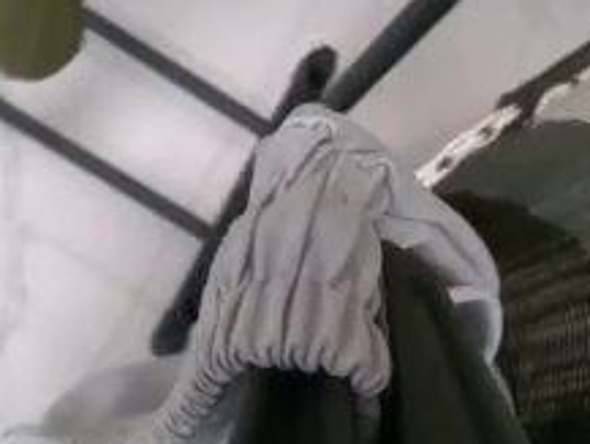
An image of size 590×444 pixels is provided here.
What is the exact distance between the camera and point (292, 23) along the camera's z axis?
105.1 cm

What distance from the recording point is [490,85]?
112.9 cm

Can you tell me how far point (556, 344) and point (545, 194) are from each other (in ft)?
0.62

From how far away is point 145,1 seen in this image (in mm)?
993

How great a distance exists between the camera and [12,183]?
87.7 cm

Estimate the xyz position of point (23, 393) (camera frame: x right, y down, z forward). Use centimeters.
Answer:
(-26.0, 16.4, 82.0)

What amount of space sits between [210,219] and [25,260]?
19.7 cm

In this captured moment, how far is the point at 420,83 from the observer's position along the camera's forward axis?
1.09 meters

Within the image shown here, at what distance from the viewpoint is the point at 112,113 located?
0.94 meters

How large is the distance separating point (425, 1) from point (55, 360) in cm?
48.6

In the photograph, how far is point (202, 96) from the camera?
97.7 cm

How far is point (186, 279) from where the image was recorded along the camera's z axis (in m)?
0.91

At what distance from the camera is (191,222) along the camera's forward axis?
0.93 metres

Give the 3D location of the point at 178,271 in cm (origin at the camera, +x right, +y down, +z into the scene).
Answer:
(-12.2, 5.2, 90.8)

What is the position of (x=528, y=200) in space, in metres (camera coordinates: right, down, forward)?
(0.227, -0.020, 0.864)
